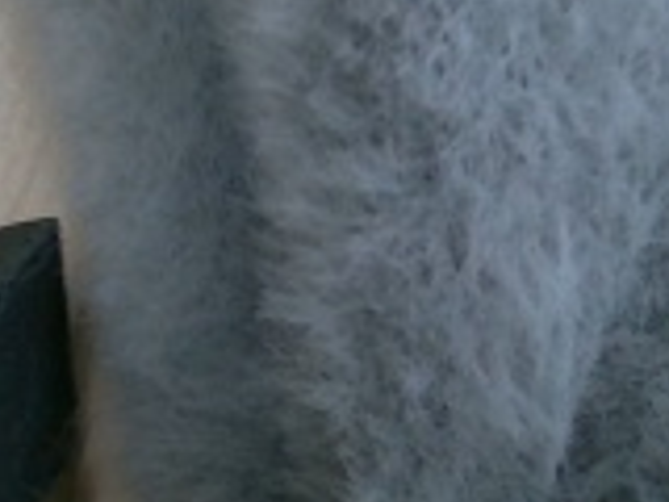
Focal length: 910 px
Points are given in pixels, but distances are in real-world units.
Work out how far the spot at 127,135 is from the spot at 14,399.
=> 0.030m
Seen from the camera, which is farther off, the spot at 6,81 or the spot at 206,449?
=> the spot at 6,81
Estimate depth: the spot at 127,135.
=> 0.094m
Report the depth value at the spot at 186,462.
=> 0.087m
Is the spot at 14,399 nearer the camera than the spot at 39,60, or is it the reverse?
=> the spot at 14,399
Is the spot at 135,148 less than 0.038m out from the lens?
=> no
